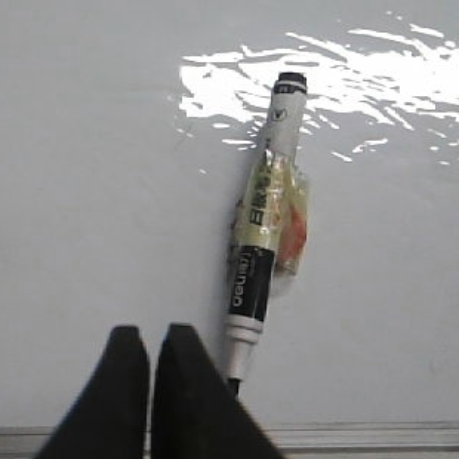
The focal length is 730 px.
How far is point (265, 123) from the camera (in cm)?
33.3
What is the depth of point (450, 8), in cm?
35.8
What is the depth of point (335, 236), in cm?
31.4
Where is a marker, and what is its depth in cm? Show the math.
Pixel: (267, 210)
Opposite edges: (261, 332), (282, 73)
Size in the image = sqrt((282 - 261)^2 + (332 - 73)^2) = 260 px
Actual size: about 11.0 cm
Depth = focal length * actual size / size in the image = 730 * 11.0 / 260 = 30.9 cm
